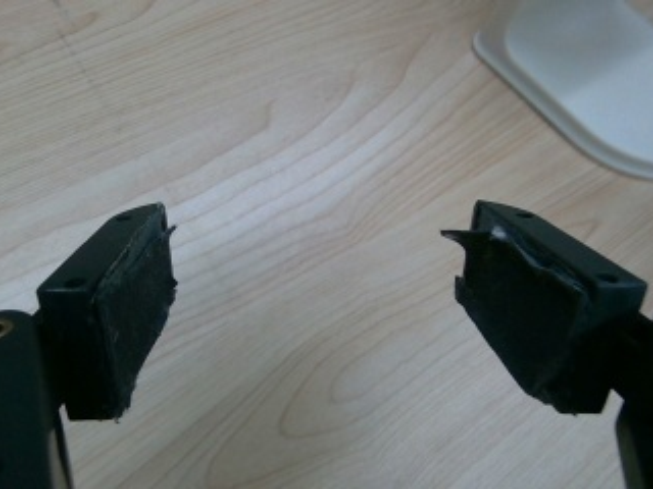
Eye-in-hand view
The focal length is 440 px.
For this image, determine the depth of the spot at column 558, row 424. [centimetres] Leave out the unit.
17.7

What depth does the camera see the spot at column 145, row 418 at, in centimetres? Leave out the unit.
15.0

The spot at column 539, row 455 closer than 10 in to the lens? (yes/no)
Yes.

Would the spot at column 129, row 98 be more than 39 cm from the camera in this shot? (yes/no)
No.

